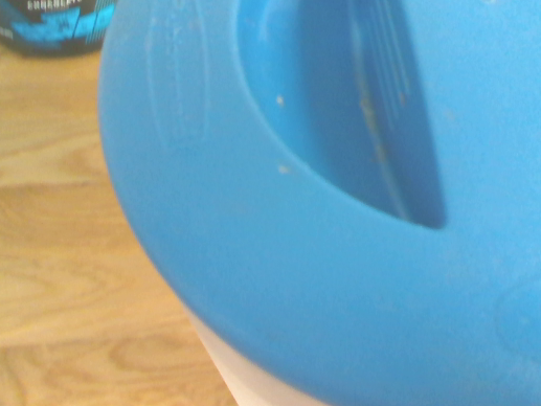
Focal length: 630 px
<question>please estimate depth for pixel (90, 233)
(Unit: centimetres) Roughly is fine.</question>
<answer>37</answer>
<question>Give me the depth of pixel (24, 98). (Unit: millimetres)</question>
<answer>425</answer>
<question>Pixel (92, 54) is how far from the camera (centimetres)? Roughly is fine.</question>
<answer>44</answer>
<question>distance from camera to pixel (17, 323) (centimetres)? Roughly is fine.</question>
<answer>34</answer>
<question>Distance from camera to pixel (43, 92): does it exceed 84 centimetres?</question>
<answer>No.</answer>
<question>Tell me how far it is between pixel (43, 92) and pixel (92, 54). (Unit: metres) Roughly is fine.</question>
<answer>0.04</answer>
